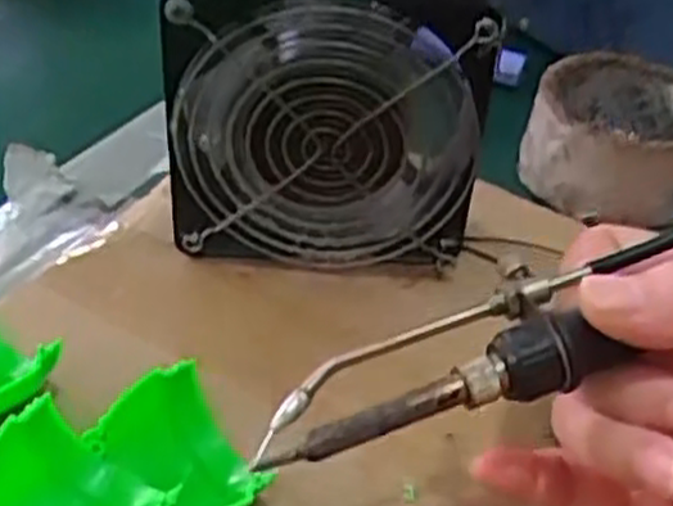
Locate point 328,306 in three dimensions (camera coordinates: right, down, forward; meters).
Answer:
(-0.003, 0.022, 0.399)

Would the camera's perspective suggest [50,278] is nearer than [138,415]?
No

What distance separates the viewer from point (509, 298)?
259 mm

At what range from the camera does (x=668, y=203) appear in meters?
0.445

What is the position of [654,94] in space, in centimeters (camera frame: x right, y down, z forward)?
(15.6, -7.8, 47.0)

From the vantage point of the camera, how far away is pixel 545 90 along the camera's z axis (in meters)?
0.439

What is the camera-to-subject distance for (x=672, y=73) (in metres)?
0.465

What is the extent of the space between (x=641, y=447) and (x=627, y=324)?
0.106 feet

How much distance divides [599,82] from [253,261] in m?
0.202

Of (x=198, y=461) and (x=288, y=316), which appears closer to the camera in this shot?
(x=198, y=461)

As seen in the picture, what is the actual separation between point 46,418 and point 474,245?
20.3 centimetres

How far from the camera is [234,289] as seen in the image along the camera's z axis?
397mm

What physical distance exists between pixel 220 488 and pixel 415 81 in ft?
0.504

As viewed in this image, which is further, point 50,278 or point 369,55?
point 50,278

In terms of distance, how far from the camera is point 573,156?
16.98 inches

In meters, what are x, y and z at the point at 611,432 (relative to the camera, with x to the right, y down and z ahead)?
(0.073, 0.047, 0.254)

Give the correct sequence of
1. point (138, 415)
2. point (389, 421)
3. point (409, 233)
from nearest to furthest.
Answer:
point (389, 421)
point (138, 415)
point (409, 233)

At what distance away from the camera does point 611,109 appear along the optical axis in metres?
0.488

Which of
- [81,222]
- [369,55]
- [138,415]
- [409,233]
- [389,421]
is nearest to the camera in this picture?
[389,421]

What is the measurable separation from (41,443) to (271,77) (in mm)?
148

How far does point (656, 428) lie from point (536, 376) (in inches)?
1.36

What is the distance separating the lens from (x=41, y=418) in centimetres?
27.9

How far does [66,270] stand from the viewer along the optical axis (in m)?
0.396
